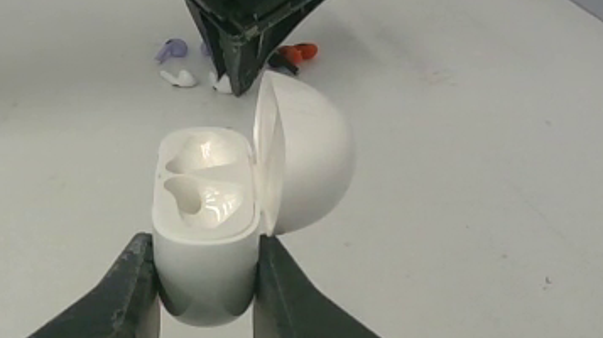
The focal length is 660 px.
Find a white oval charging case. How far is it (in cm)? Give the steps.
Position in the image: (225, 191)
Endpoints: (158, 277), (319, 92)
Size in pixels = √((319 - 158)² + (277 - 92)²) = 245 px
Actual size ≈ 4.8 cm
Distance = focal length × actual size / size in pixels = 660 × 4.8 / 245 = 12.9 cm
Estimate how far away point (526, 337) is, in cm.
36.2
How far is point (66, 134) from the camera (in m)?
0.478
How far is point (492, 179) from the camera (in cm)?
46.2
